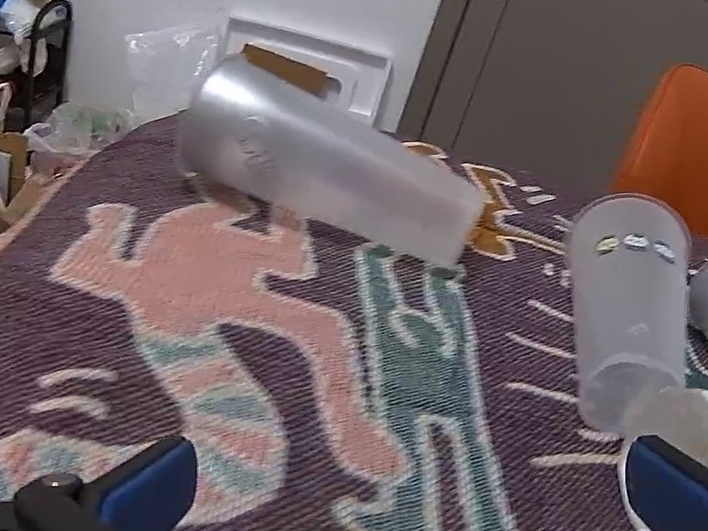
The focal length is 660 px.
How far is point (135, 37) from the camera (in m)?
1.45
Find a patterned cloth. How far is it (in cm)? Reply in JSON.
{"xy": [379, 414], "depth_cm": 28.6}
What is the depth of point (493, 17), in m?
1.63
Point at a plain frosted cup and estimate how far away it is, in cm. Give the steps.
Pixel: (252, 132)
Edges: (189, 103), (467, 236)
Span in the image = √((467 - 189)² + (236 - 103)²) = 308 px
Physical span ≈ 18.3 cm
Depth = focal length · physical span / span in the image = 660 · 18.3 / 308 = 39.2 cm
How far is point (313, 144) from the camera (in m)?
0.38
